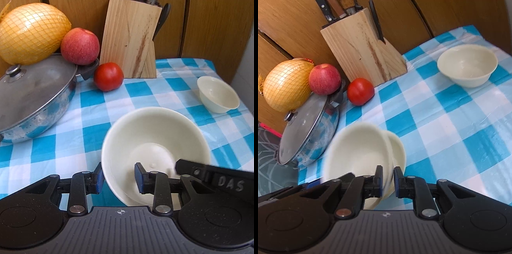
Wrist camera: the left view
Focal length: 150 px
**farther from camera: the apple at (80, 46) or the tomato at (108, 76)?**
the tomato

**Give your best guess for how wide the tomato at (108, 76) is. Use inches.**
2.7 inches

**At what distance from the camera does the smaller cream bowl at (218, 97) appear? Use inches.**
12.1 inches

